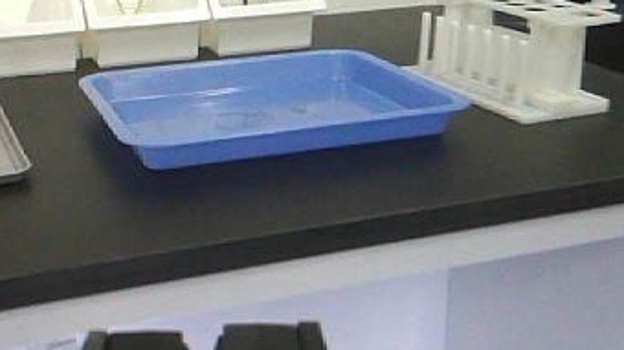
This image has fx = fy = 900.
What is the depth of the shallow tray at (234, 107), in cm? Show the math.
Actual size ≈ 32.6 cm
Edge pixels: (108, 123), (436, 84)
Size in the image = √((436 − 108)² + (123 − 84)²) = 330 px
Depth = focal length × actual size ÷ size in the image = 900 × 32.6 ÷ 330 = 88.9 cm
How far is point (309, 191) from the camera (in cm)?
71.9
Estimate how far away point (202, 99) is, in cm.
97.1
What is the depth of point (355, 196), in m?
0.709
